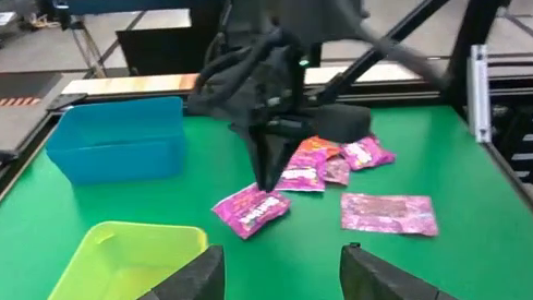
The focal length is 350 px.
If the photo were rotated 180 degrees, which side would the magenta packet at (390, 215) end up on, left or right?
left
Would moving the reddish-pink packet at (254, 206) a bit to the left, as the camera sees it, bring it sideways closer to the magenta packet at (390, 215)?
no
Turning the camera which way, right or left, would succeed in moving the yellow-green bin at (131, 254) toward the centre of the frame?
left
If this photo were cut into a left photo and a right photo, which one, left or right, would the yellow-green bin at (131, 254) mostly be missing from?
right
